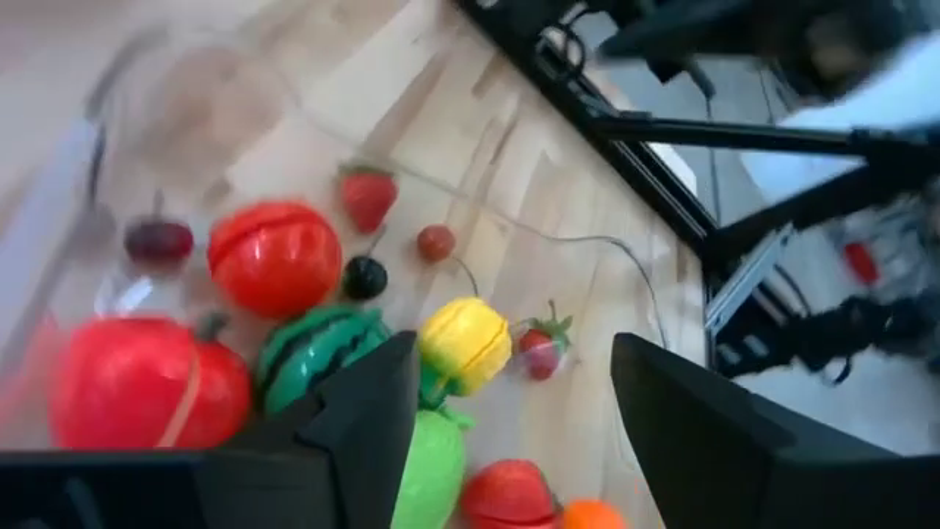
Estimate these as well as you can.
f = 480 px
[request] If paper is unrolled rightward across the image from beyond both, which of the red fruit located at 132,385 or the striped watermelon vanishes under it first?
[reply] the red fruit
[request] To line the red fruit located at 132,385 up horizontally with the striped watermelon in the image, which way should it not slide, left or right?
[reply] left
